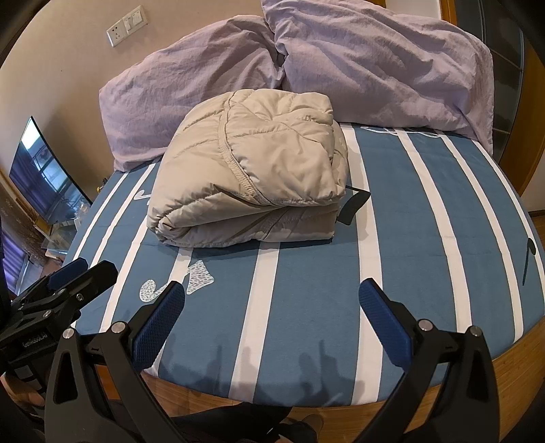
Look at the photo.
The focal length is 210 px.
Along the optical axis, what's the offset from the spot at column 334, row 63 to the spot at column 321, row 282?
-10.4 cm

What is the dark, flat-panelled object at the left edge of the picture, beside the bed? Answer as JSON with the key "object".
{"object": "screen"}

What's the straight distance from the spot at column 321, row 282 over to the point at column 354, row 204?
12.8 cm

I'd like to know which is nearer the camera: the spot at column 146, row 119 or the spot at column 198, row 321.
the spot at column 198, row 321

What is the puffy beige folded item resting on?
The puffy beige folded item is on the blue and white striped sheet.

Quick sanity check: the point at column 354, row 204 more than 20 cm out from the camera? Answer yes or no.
yes

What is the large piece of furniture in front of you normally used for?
sleeping on

